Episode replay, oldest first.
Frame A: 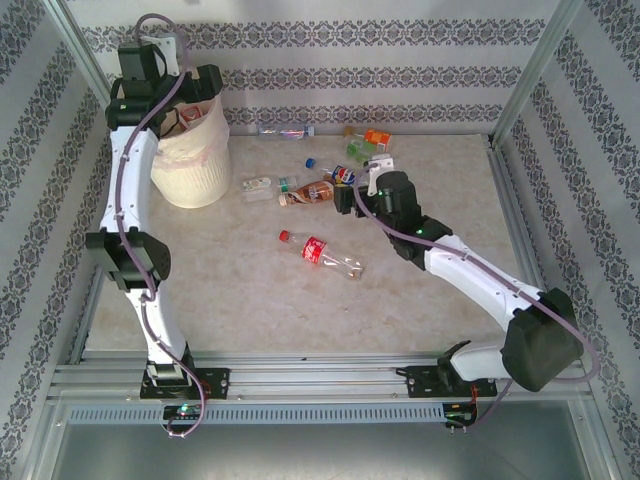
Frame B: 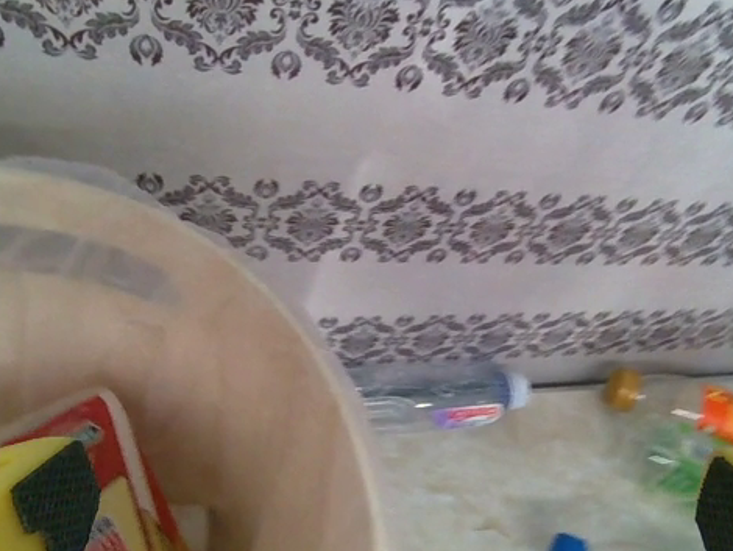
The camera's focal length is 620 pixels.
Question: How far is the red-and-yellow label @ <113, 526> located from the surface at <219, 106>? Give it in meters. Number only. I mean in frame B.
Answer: 0.188

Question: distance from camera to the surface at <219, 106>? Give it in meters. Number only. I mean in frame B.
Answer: 0.290

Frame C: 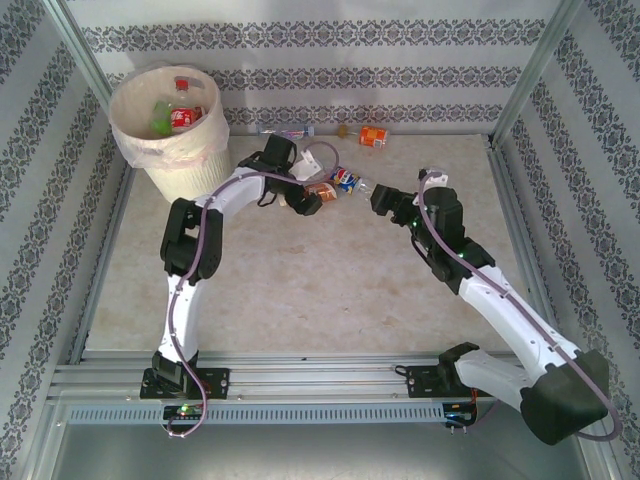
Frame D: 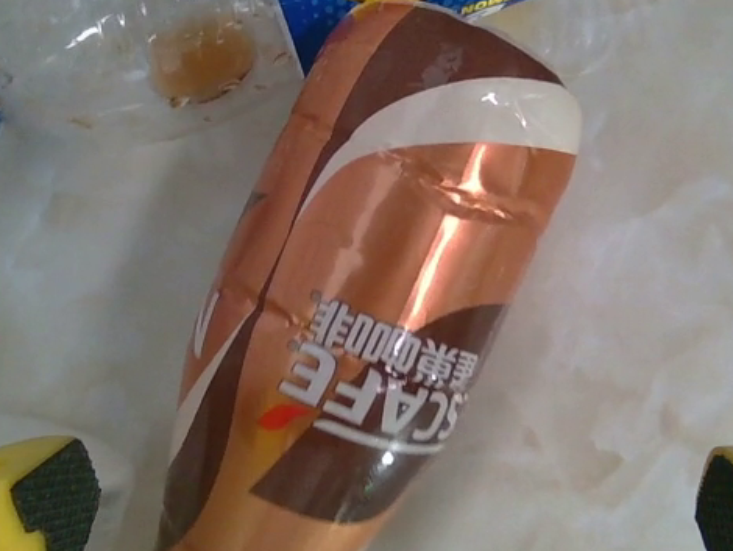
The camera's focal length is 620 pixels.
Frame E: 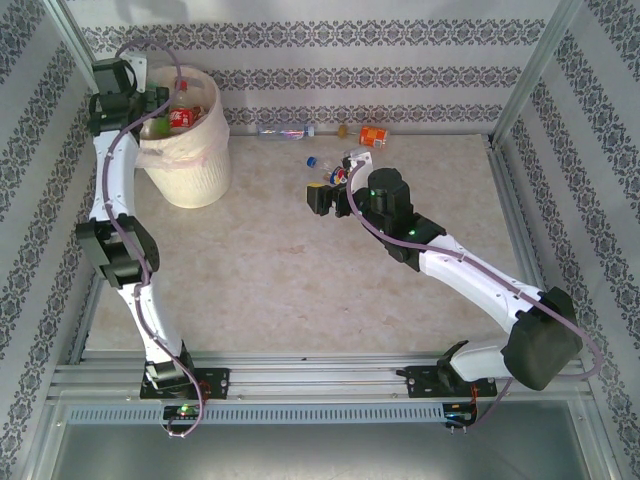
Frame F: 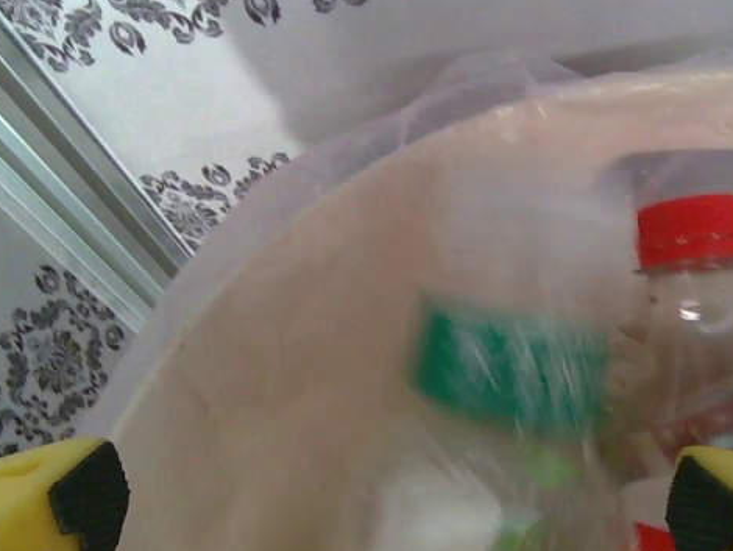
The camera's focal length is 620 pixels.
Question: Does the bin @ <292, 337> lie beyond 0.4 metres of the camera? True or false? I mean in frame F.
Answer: false

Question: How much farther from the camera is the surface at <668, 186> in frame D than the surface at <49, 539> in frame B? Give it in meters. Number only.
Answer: 0.076

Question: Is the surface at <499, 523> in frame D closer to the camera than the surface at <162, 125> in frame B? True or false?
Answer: true

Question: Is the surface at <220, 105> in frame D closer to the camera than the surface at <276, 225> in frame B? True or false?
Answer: true

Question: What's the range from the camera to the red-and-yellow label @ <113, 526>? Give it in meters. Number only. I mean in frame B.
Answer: 0.259

